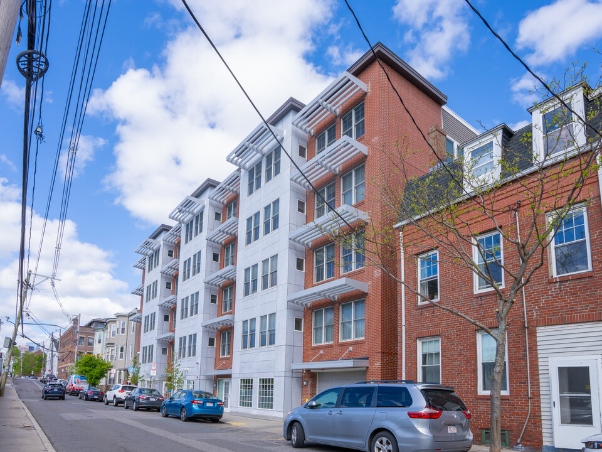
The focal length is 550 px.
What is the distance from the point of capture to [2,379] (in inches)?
1760

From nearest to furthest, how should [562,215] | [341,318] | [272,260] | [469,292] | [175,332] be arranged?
[562,215]
[469,292]
[341,318]
[272,260]
[175,332]

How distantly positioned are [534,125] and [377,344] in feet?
33.8

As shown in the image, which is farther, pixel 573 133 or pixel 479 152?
pixel 479 152

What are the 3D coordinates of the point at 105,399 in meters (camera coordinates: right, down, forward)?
(-13.28, 11.78, 37.31)

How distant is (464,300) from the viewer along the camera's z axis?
16.9 metres

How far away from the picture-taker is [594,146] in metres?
13.7

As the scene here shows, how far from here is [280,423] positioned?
2358 cm

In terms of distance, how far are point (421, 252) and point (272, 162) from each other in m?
12.9

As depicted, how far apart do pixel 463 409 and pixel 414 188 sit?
804 cm

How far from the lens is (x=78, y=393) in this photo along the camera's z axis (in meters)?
54.2

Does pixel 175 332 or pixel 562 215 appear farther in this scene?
pixel 175 332

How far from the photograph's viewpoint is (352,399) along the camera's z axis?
1288 cm

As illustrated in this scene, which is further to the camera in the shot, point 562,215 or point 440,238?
point 440,238

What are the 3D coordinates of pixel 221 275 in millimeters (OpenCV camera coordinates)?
(-4919, 3025, 33742)

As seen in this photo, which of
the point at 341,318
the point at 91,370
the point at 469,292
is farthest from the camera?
the point at 91,370

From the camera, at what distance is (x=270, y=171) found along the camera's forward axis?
98.1ft

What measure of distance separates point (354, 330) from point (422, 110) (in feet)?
35.1

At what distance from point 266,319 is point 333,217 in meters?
9.83

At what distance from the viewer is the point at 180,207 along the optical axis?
135 feet

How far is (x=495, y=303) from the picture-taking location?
1580 cm

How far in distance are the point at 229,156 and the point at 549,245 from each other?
21045mm

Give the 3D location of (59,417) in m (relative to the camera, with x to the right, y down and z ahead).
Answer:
(-9.96, 7.91, 22.69)
